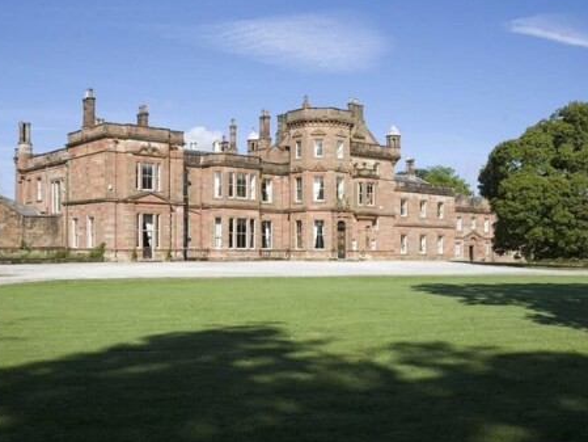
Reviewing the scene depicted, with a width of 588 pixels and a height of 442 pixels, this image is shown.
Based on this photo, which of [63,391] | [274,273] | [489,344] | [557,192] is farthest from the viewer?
[557,192]

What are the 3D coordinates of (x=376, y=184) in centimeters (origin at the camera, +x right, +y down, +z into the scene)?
(687, -306, 6331)

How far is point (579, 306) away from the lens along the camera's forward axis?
687 inches

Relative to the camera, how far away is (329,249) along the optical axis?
192 ft

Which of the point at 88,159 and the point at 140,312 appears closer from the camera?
the point at 140,312

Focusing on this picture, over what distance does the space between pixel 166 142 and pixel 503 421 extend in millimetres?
46878

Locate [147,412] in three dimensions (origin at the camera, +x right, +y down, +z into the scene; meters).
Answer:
(-1.27, 1.65, 6.61)

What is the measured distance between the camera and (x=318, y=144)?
5869 centimetres

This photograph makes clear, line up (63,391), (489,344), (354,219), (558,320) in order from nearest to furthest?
(63,391) < (489,344) < (558,320) < (354,219)

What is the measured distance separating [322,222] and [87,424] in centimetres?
5307

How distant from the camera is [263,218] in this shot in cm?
5911

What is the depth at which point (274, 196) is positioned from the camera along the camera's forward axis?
59695 mm

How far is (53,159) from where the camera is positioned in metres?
56.7

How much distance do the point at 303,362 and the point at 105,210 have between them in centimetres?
4193

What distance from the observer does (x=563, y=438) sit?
5864 millimetres

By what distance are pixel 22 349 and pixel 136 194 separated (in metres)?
40.1

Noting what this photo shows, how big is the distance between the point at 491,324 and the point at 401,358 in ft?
14.5

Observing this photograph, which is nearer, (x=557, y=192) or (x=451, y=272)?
(x=451, y=272)

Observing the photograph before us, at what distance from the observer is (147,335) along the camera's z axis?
11.8m

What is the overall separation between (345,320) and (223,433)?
804 centimetres

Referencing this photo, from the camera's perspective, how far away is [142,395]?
7327 mm

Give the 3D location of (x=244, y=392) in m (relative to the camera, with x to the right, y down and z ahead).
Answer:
(-0.48, 1.67, 7.44)

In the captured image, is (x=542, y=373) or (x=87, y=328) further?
(x=87, y=328)
